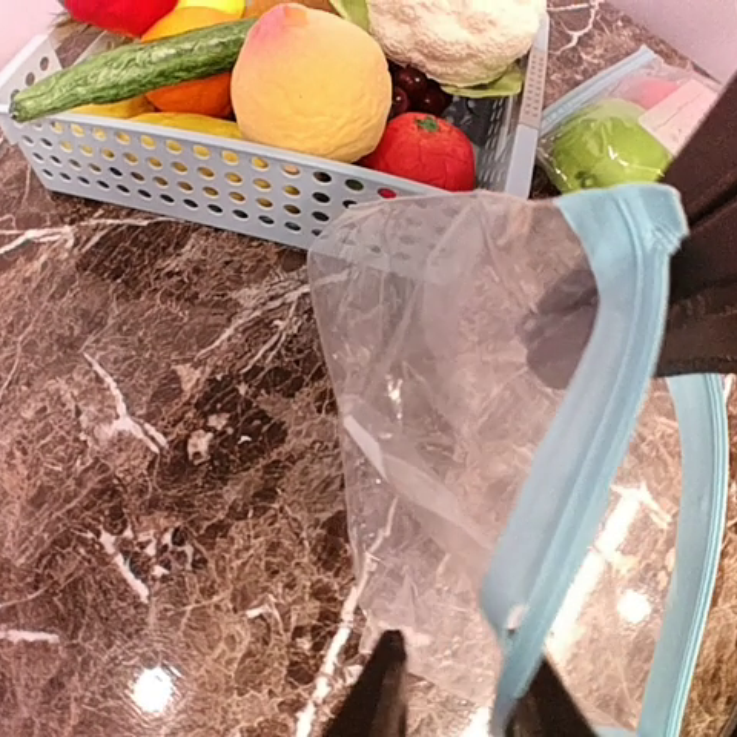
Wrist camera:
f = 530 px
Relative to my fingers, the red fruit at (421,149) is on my left.
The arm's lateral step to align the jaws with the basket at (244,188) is ten centimetres left.
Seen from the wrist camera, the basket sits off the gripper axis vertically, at seven centimetres up.
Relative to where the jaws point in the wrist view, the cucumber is fourteen centimetres up.
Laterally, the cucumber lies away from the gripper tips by fifteen centimetres left.
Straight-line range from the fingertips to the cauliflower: twenty-eight centimetres.
